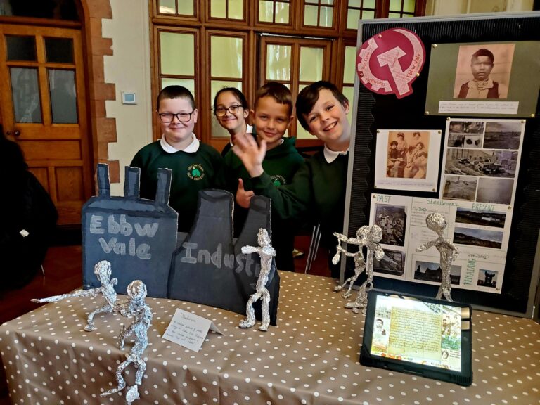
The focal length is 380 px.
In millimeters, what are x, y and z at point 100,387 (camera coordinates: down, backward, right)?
(444, -922, -408)

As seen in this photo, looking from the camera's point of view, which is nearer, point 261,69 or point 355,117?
point 355,117

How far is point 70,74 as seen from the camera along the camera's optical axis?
11.5 feet

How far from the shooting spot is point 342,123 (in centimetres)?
125

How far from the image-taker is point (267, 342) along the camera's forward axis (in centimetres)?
93

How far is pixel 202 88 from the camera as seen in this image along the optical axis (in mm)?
3523

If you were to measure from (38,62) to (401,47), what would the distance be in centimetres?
348

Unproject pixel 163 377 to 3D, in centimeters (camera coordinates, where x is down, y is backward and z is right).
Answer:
(40, -86, -24)

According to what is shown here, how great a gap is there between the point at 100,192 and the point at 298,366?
0.76 meters

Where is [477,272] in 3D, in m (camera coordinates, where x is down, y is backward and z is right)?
(0.20, -1.07, 0.58)

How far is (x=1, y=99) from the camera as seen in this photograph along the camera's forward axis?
11.2ft

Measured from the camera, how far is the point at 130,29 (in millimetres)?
3293

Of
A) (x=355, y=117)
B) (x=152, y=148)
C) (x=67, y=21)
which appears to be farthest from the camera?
(x=67, y=21)

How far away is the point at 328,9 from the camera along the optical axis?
3.73 metres

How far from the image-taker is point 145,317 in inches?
34.5

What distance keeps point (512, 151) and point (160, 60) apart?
314 centimetres

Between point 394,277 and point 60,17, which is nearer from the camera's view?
point 394,277

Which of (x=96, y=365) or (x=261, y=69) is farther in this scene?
(x=261, y=69)

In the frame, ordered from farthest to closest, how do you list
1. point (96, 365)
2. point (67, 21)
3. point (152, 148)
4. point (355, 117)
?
point (67, 21), point (152, 148), point (355, 117), point (96, 365)

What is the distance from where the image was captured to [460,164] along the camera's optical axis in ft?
3.40

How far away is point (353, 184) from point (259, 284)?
42cm

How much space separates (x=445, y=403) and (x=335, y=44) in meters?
3.63

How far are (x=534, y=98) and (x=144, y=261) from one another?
1135 mm
